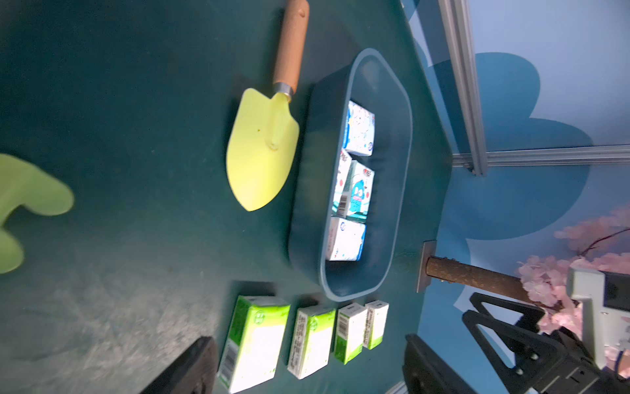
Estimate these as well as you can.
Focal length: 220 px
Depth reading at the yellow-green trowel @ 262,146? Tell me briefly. The yellow-green trowel @ 262,146 sits about 8 inches away.
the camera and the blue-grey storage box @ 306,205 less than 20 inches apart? Yes
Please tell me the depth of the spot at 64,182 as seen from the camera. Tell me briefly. About 5 inches from the camera.
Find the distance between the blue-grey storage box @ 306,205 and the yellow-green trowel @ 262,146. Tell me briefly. About 3 inches apart.
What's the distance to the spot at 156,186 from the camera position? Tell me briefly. I'd say 6 inches.
